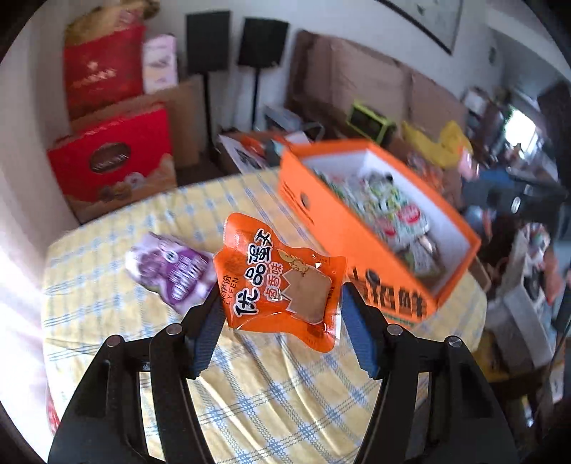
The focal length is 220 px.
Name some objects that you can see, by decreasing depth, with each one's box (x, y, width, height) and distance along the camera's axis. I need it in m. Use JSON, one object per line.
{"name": "yellow plastic bag", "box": [402, 121, 71, 48], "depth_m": 0.842}
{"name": "brown sofa", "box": [286, 30, 181, 110], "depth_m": 0.769}
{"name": "purple snack packet", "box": [126, 233, 91, 83], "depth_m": 0.191}
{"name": "orange cardboard box", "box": [279, 140, 201, 186], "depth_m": 0.182}

